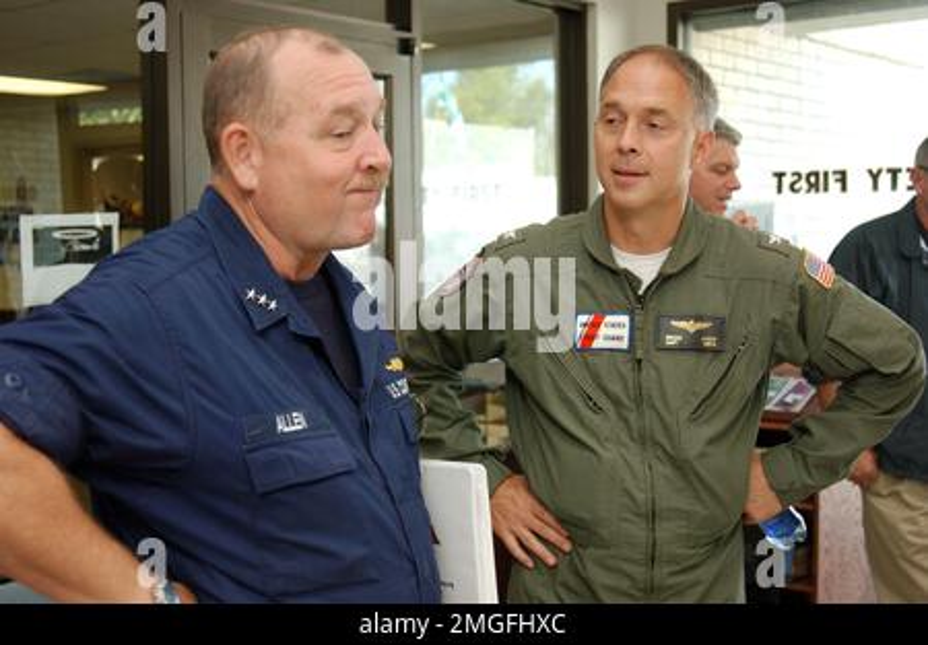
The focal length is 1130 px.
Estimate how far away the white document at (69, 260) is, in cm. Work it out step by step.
Edge pixels: (18, 247), (120, 247)
Real size ≈ 30.0 cm
Size in pixels = 120 − 18 = 102 px
Distance = focal length × real size / size in pixels = 1130 × 30.0 / 102 = 332.4 cm
